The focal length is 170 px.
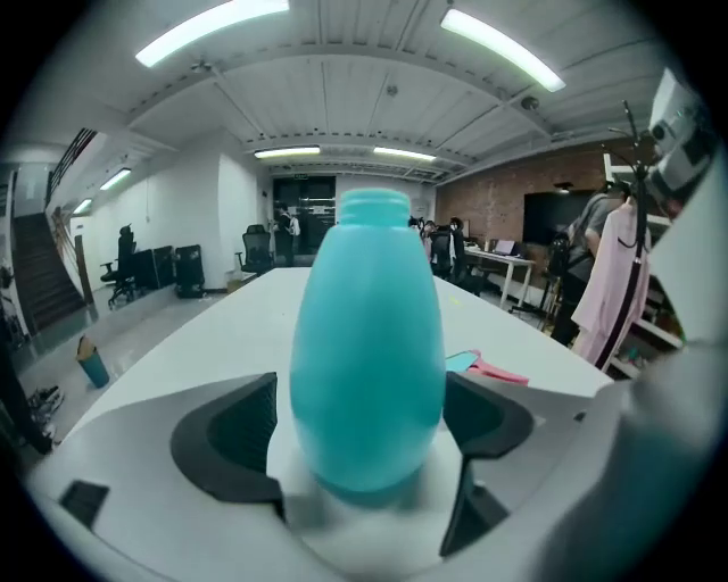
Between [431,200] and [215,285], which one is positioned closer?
[215,285]

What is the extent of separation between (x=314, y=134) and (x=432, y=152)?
7.775 ft

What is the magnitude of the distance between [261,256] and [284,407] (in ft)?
11.12

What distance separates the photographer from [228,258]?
2539 millimetres

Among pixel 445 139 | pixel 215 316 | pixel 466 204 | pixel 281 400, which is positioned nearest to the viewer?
pixel 281 400

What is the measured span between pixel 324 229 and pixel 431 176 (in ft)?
11.30

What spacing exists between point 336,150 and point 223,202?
2613 mm

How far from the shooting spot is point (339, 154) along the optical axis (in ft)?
10.97

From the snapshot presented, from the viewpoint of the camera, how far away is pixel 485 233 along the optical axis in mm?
2970

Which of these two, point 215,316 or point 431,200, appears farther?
point 431,200

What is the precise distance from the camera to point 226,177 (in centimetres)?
219.4

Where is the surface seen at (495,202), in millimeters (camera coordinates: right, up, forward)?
(2541, 1708, 2607)

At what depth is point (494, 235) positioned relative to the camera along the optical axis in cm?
275.2

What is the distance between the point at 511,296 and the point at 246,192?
5460mm

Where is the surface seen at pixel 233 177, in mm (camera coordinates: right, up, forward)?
(-2381, 2104, 2383)

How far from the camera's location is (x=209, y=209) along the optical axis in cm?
210.5

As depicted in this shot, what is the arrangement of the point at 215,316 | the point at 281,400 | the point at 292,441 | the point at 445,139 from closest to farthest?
the point at 292,441 → the point at 281,400 → the point at 215,316 → the point at 445,139

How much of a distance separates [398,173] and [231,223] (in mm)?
4177

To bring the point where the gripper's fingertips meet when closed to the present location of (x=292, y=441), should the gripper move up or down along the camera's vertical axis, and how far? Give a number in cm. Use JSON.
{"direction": "down", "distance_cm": 5.5}

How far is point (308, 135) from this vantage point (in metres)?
2.50

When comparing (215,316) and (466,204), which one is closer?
(215,316)

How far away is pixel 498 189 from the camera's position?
247.0 cm

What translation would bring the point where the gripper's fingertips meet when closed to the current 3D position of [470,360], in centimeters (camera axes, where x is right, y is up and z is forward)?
(9.4, -1.3, 3.2)

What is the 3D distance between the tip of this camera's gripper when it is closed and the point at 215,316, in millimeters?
311

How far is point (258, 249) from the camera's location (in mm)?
2845

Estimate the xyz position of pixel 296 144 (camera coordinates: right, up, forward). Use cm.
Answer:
(-125.3, 277.0, 253.7)

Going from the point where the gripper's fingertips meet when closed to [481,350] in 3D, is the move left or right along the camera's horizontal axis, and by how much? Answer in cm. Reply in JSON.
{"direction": "right", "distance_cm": 14.9}
